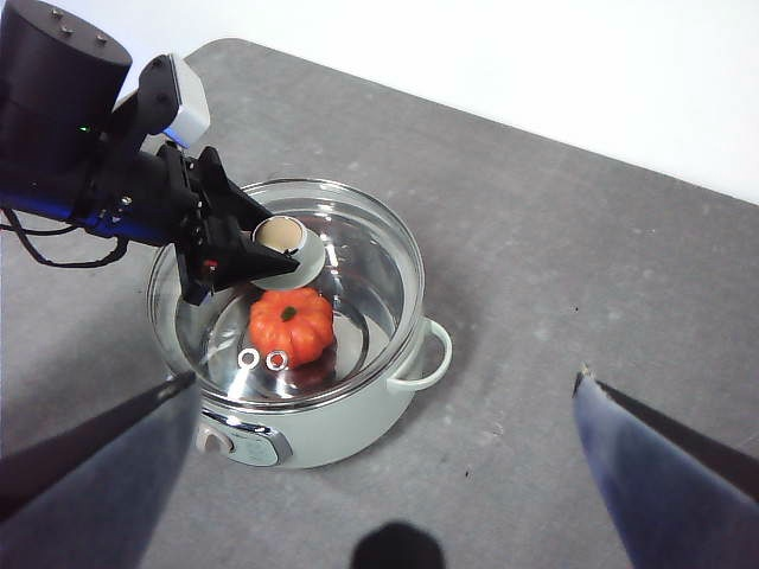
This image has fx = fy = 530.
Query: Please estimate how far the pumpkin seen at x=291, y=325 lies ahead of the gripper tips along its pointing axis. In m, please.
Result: 0.32 m
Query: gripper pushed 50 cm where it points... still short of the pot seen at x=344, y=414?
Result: nope
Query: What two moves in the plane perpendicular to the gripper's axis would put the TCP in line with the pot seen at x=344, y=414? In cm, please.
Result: 3 cm to the left, 18 cm down
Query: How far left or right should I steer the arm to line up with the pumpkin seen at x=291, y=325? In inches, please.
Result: 3 in to the left
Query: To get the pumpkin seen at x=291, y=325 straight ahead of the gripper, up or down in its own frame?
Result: down
